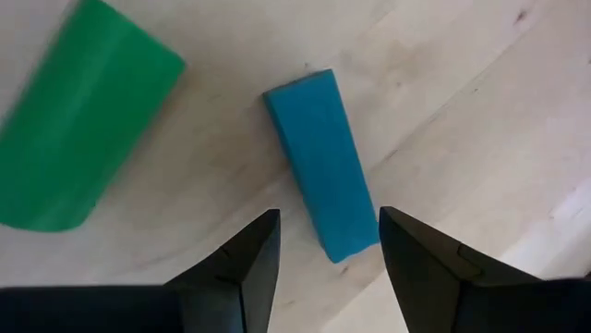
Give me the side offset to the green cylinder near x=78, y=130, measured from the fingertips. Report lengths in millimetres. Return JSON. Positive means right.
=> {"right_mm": -69}
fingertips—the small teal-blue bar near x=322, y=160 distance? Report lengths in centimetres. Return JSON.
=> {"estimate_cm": 2.1}
